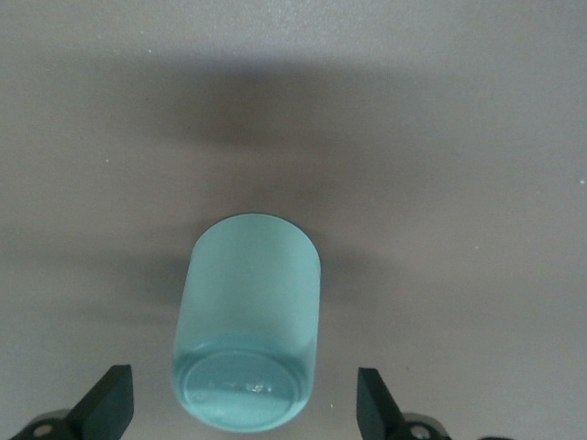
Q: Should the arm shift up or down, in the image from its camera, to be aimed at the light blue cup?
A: Up.
